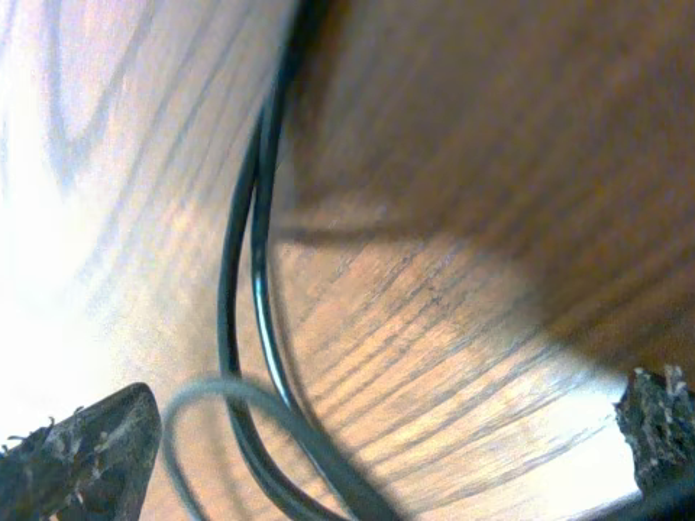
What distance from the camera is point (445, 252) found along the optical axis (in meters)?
0.110

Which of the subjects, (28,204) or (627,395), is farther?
(28,204)

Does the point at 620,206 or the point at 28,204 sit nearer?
the point at 620,206

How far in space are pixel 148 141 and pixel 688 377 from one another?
165 mm

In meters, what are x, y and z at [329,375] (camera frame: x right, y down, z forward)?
(-0.005, 0.035, 0.143)

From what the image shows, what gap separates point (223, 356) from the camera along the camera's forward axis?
16.6 centimetres

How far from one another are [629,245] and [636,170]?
0.014 metres

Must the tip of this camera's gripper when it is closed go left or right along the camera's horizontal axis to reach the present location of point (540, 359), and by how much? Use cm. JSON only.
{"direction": "right", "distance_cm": 3.7}

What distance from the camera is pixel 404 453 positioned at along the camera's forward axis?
0.439 feet

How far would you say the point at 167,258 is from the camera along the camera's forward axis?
0.569 ft

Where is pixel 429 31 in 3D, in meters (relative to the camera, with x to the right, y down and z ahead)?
(0.017, -0.049, 0.098)

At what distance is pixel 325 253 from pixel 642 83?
83 mm

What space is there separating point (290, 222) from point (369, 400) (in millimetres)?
56

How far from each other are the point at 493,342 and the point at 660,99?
60 millimetres

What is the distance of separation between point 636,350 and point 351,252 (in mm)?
70

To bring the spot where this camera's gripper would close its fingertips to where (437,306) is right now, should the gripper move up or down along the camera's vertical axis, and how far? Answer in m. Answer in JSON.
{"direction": "up", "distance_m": 0.023}

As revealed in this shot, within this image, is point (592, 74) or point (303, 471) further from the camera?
point (303, 471)

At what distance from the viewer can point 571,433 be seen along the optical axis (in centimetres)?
10.3

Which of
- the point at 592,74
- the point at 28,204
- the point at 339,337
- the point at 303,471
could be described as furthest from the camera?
the point at 28,204

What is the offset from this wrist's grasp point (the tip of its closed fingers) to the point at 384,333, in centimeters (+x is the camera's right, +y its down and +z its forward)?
(0.3, -1.5, 3.2)

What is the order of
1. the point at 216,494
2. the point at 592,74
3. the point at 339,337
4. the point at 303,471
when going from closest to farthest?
the point at 592,74 → the point at 339,337 → the point at 303,471 → the point at 216,494

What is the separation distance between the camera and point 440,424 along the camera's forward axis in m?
0.124

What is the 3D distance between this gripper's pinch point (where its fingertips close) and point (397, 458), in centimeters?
4.8

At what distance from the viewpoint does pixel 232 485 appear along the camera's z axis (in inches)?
7.51

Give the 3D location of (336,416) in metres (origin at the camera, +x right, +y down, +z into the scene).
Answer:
(-0.003, 0.048, 0.146)

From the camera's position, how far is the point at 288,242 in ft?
0.451

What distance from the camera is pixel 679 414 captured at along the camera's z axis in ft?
0.248
